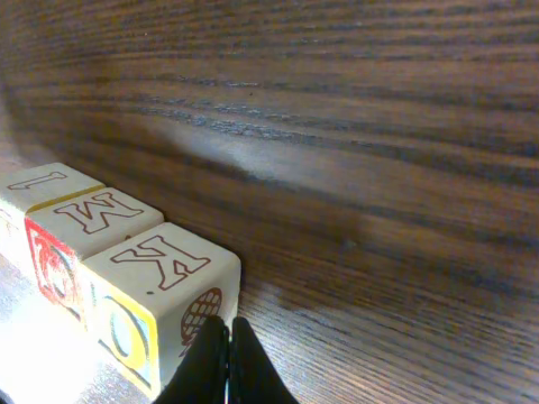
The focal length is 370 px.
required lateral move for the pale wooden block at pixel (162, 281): left
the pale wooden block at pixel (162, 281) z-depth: 9 centimeters
